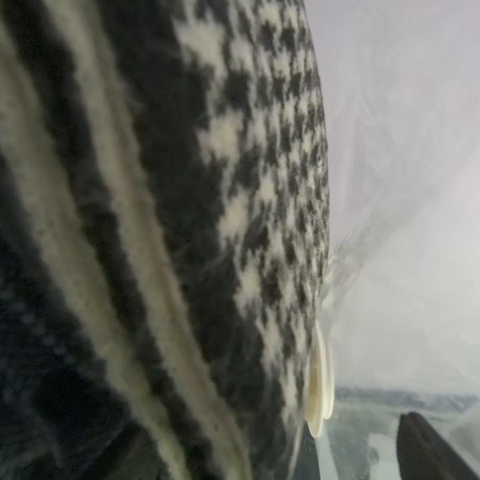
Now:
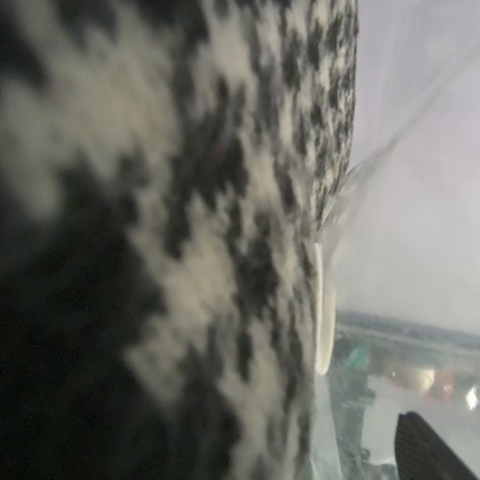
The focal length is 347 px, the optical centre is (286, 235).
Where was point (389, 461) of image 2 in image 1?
out of view
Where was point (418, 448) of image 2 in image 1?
on the gripper
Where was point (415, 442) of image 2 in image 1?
on the gripper
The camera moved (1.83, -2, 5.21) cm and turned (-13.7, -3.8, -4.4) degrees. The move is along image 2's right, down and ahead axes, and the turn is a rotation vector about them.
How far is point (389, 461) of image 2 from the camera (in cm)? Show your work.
In image 1: out of view, so can't triangulate
Estimated depth ≈ 32.5 cm
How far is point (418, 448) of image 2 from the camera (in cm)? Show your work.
In image 1: it moves with the camera, so can't triangulate
Estimated depth ≈ 8.3 cm
